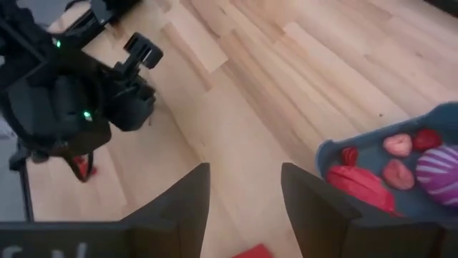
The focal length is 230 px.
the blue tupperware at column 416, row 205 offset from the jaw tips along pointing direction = 0.10 meters.
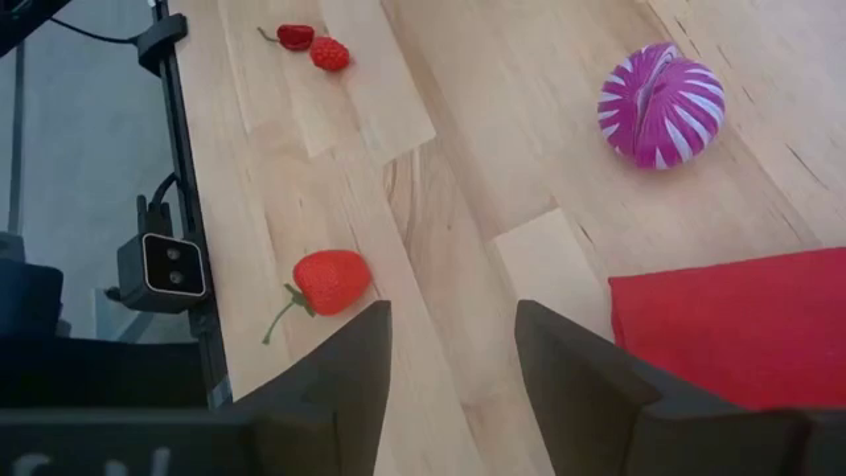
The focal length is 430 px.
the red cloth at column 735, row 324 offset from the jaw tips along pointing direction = 0.06 meters.
